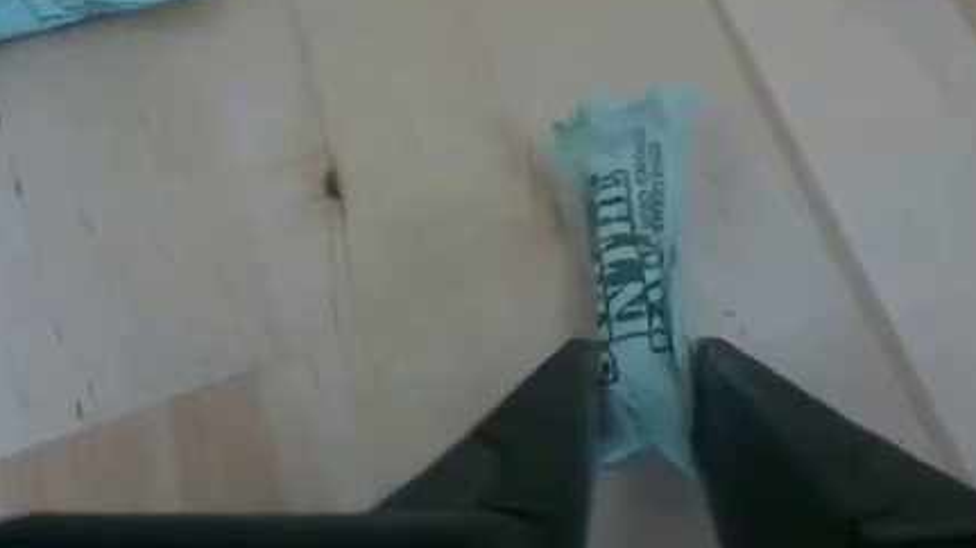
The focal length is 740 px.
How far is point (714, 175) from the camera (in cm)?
12.7
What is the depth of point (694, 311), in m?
0.119
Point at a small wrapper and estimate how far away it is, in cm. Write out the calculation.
Position in the image: (621, 146)
Opposite edges: (622, 105), (622, 458)
Size in pixels = 458 - 105 = 353 px
Actual size ≈ 5.3 cm
Distance = focal length · actual size / size in pixels = 740 · 5.3 / 353 = 11.1 cm
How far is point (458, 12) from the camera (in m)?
0.134
